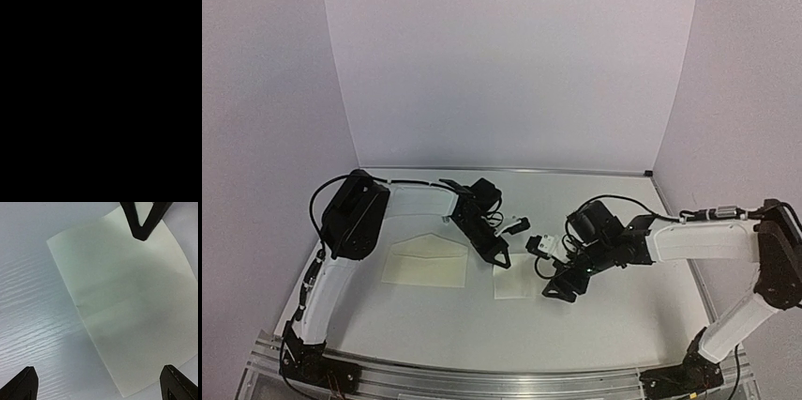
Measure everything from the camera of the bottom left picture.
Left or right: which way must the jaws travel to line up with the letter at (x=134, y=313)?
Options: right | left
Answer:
right
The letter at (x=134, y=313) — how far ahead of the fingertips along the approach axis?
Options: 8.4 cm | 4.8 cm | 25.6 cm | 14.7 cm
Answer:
8.4 cm
